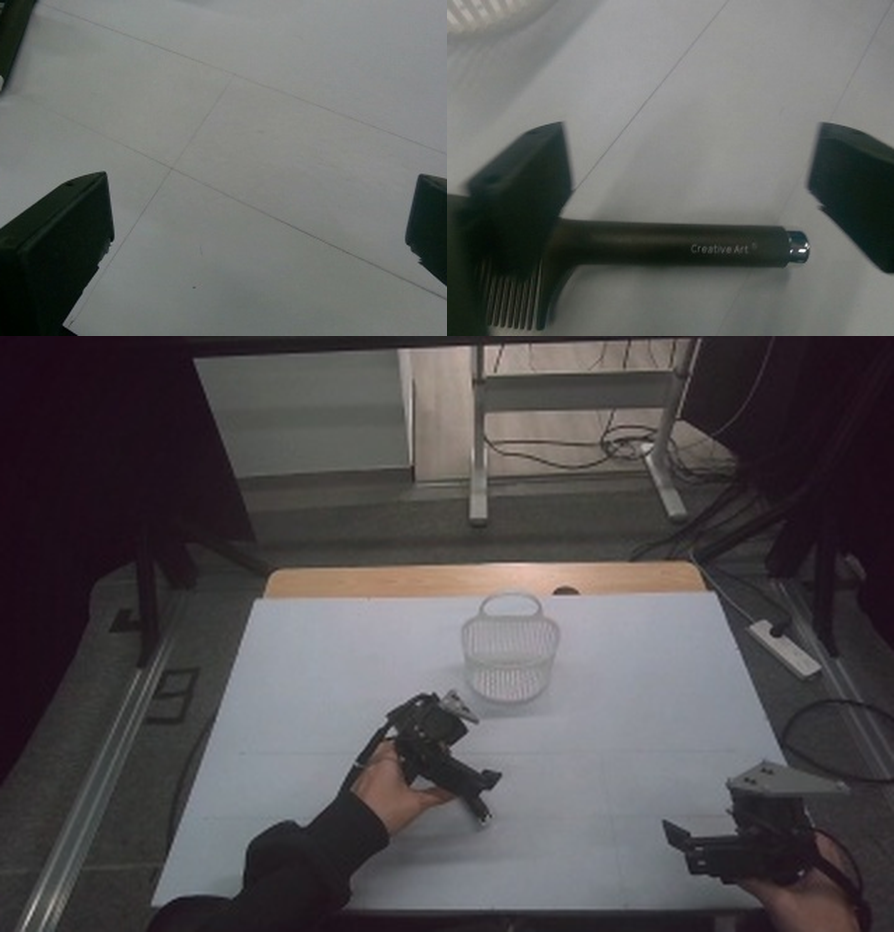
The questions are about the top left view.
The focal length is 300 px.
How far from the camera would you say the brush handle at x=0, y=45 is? Approx. 0.244 m
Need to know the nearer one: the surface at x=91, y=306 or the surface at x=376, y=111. The surface at x=91, y=306
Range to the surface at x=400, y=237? Approx. 0.183 m
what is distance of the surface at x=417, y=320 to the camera Approx. 0.164 m
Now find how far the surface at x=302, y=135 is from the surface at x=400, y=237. Approx. 0.090 m
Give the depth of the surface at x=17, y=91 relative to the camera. Approx. 0.244 m
